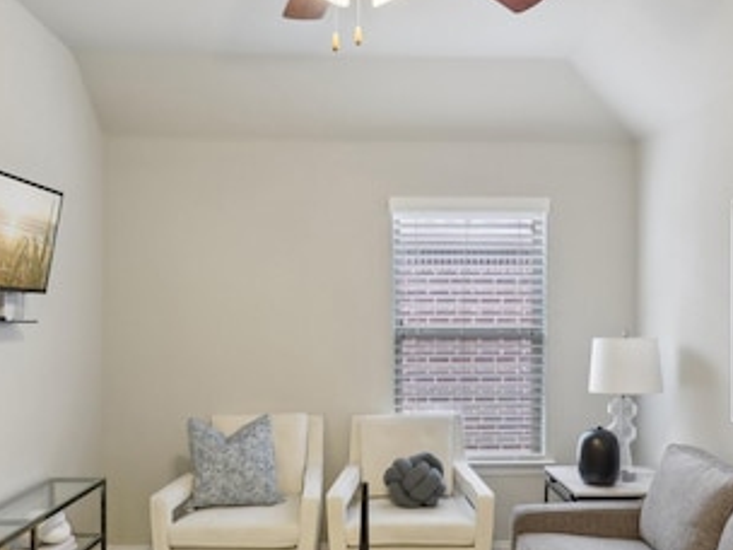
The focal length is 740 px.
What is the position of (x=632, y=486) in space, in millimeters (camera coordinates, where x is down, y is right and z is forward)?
(1064, 1345, 3610)

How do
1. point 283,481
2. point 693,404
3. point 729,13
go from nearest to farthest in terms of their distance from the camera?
point 729,13 → point 693,404 → point 283,481

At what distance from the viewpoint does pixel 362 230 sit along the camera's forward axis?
4.56 metres

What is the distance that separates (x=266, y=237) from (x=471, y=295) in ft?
4.29

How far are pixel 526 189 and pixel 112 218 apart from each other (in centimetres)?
253

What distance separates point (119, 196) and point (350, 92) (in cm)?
154

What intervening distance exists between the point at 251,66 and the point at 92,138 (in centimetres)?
106

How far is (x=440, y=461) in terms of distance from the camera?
402cm

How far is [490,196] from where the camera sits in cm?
457

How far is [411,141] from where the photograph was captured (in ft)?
15.0

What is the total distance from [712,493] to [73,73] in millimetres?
3761

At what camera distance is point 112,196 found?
460 centimetres

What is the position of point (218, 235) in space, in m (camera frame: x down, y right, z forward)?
(-0.23, -0.89, 4.57)

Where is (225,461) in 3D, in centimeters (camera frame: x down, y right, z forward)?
(99, -74, 392)

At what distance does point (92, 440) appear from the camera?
4.38 m

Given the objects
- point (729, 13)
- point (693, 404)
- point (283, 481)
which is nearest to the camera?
point (729, 13)

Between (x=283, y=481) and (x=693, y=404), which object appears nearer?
(x=693, y=404)

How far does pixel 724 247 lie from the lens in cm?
332

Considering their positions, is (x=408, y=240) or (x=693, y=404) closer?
(x=693, y=404)

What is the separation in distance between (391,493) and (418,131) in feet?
6.98

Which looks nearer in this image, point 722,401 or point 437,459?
point 722,401

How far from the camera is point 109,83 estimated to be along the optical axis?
168 inches

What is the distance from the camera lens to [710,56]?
321cm
